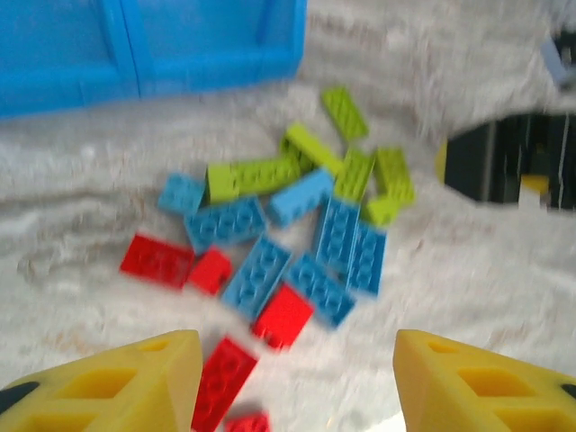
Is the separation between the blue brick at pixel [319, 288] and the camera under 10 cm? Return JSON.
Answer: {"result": false}
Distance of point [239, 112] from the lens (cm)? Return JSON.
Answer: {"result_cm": 36.2}
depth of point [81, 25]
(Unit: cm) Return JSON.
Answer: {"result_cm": 33.9}
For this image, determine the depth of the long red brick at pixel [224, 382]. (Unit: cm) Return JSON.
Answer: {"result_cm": 25.1}
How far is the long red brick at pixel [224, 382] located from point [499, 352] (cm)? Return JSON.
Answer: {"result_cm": 27.6}
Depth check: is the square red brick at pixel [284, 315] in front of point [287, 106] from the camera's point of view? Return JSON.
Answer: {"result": true}
